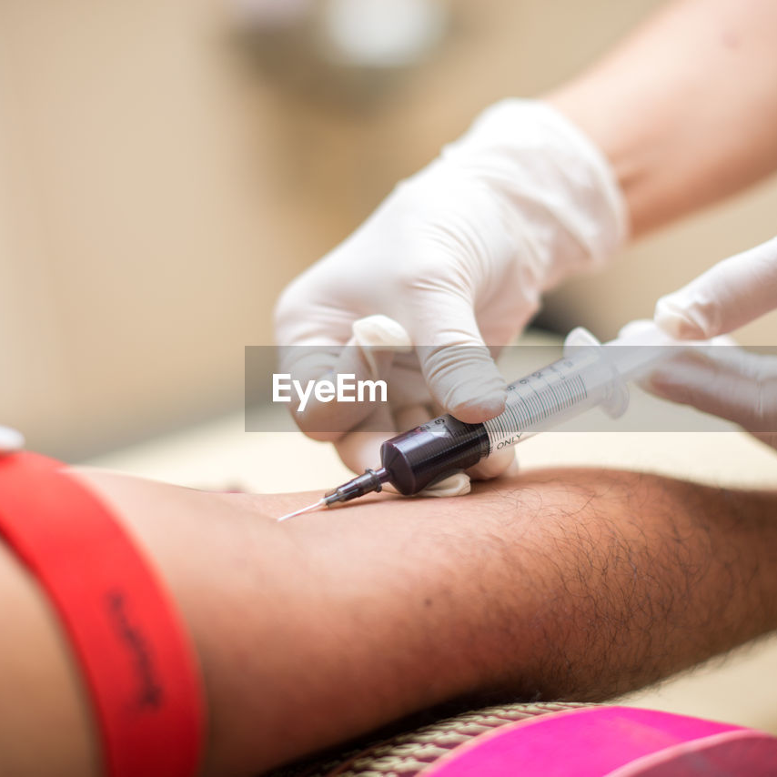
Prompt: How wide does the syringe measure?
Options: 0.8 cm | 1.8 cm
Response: 1.8 cm

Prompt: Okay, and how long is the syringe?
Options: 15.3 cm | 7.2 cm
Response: 15.3 cm

